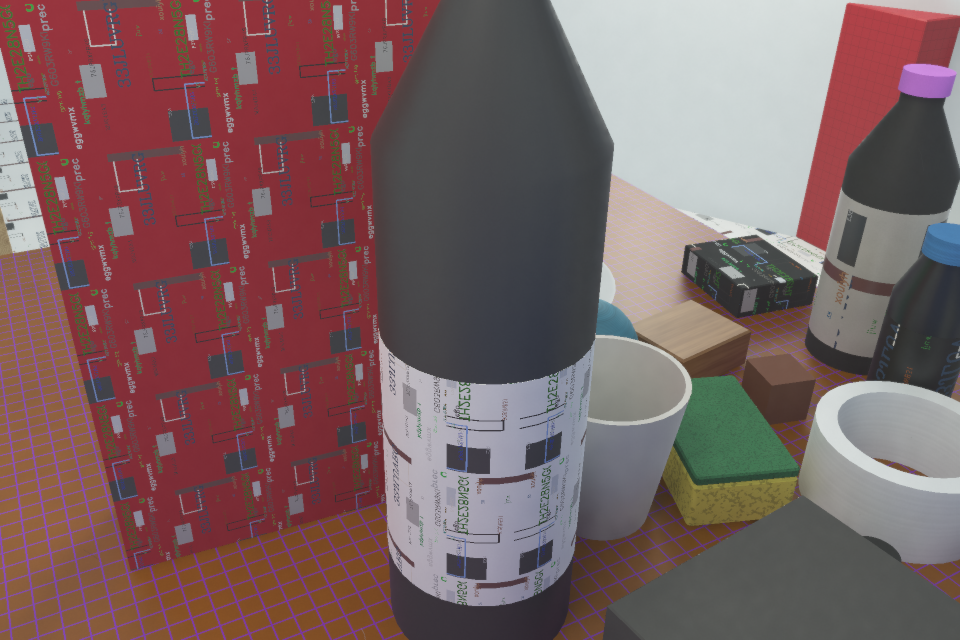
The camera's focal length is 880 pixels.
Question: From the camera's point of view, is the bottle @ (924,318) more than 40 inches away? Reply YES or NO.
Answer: NO.

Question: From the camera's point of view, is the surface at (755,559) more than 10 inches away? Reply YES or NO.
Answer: YES.

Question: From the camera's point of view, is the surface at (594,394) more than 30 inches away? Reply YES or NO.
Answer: NO.

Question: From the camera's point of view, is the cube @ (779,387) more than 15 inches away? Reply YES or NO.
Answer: YES.

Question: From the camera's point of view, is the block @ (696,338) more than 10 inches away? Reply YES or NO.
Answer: YES.

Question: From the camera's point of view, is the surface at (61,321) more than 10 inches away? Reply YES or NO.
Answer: YES.

